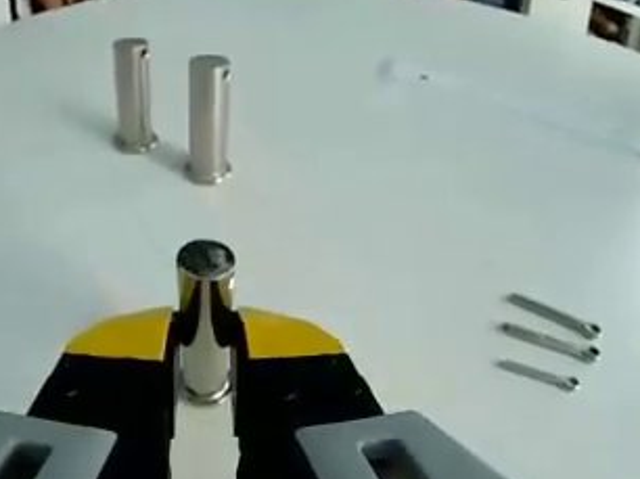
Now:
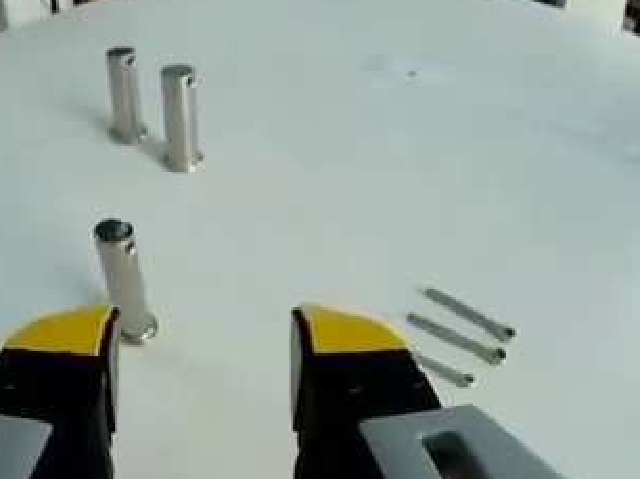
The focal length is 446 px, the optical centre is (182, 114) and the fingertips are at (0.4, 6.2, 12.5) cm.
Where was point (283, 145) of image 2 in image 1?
[313, 151]
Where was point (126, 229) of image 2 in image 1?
[224, 254]
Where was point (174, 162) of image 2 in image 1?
[198, 172]
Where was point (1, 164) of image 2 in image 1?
out of view
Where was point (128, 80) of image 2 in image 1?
[139, 77]
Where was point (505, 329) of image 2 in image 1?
[590, 326]
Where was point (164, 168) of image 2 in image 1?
[185, 179]
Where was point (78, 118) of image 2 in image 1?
[75, 124]
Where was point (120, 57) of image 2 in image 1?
[132, 48]
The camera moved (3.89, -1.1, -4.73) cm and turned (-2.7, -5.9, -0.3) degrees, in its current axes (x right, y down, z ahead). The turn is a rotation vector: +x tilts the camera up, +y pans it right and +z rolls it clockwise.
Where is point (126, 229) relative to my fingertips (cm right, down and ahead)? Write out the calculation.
In image 1: (224, 254)
Lens distortion: small
Without the rotation = (224, 254) rotated by (2.7, 5.9, 0.3) degrees = (269, 233)
Parallax in x = 269 - 126 = 143 px
Pixels from centre = 269 - 182 = 87 px
Depth = (focal length · move right - pixels from centre · move ahead) / parallax = (446 · 3.89 - 87 · (-4.73)) / 143 = (1734.94 - (-411.51)) / 143 = 2146.45 / 143 = 15.0 cm
Right of the camera = (x - centre x) · depth / focal length = (126 - 182) · 15.0 / 446 = -1.9 cm
Down from the camera = (y - centre y) · depth / focal length = (229 - 114) · 15.0 / 446 = 3.9 cm
From the fingertips = (right, down, depth) - fingertips = (-1.9, 3.9, 15.0) - (0.4, 6.2, 12.5) = (-2.3, -2.3, 2.5) cm
Between the fingers? no
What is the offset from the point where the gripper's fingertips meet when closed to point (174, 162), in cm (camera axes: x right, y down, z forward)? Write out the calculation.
In image 1: (198, 172)
Lens distortion: small
Without the rotation = (198, 172) rotated by (2.7, 5.9, 0.3) degrees = (244, 151)
Parallax in x = 244 - 174 = 70 px
Pixels from centre = 244 - 182 = 62 px
Depth = (focal length · move right - pixels from centre · move ahead) / parallax = (446 · 3.89 - 62 · (-4.73)) / 70 = (1734.94 - (-293.26)) / 70 = 2028.2 / 70 = 29.0 cm
Right of the camera = (x - centre x) · depth / focal length = (174 - 182) · 29.0 / 446 = -0.5 cm
Down from the camera = (y - centre y) · depth / focal length = (162 - 114) · 29.0 / 446 = 3.1 cm
From the fingertips = (right, down, depth) - fingertips = (-0.5, 3.1, 29.0) - (0.4, 6.2, 12.5) = (-0.9, -3.1, 16.5) cm
Between the fingers? no
